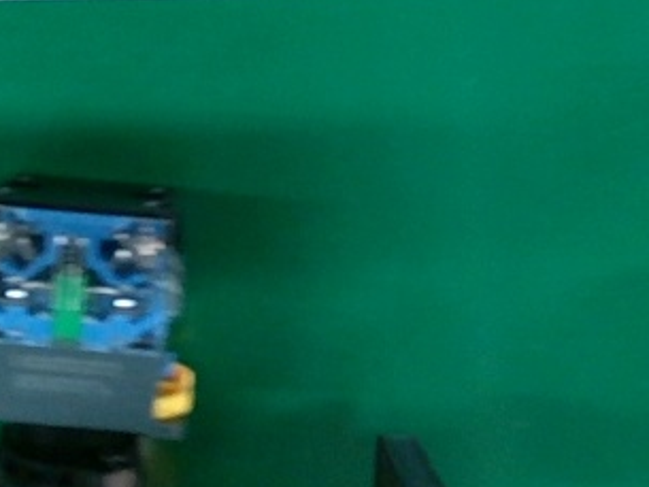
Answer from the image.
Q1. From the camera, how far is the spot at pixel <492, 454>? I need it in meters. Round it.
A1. 0.18 meters or so.

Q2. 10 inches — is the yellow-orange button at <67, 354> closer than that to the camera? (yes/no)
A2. Yes.

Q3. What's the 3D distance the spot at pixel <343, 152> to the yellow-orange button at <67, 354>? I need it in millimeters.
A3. It's about 63 millimeters.

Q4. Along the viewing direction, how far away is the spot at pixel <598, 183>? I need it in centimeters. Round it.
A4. Depth: 17 centimeters.

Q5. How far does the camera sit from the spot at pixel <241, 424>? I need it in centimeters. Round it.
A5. It's about 17 centimeters away.

